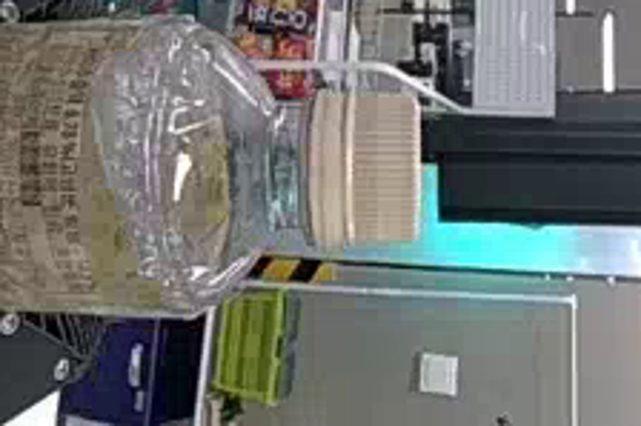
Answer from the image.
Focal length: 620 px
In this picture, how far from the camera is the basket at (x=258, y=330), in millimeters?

1937 millimeters.

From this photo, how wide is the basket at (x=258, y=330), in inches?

10.6 inches.

